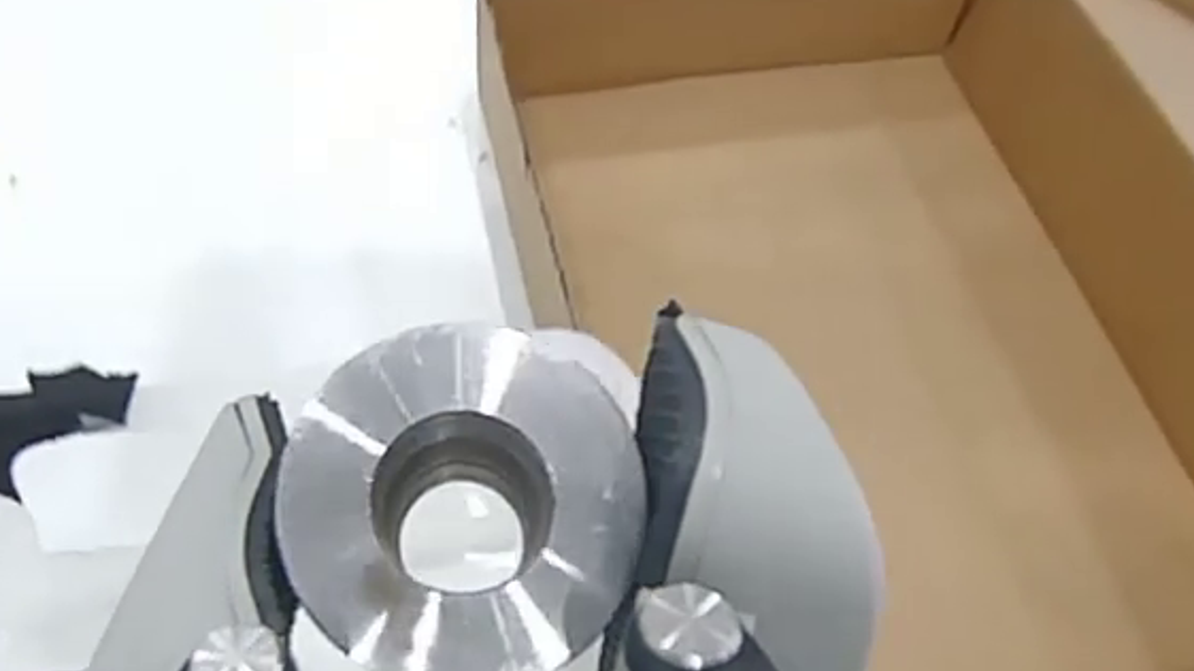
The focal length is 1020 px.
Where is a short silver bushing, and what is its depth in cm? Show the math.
Pixel: (460, 401)
Opposite edges: (275, 509), (643, 509)
Apparent size = 643 - 275 = 368 px
True size ≈ 3.9 cm
Depth = focal length × true size / apparent size = 1020 × 3.9 / 368 = 10.8 cm
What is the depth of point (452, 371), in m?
0.114
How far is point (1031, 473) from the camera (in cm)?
32.9
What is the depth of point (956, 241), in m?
0.382
